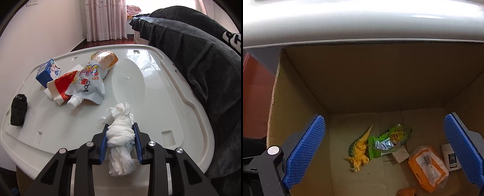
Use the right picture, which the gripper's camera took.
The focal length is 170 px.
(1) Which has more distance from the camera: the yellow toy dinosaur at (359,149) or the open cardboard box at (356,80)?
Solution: yellow toy dinosaur
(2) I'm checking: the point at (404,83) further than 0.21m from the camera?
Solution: Yes.
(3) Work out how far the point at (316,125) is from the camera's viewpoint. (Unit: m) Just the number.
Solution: 0.107
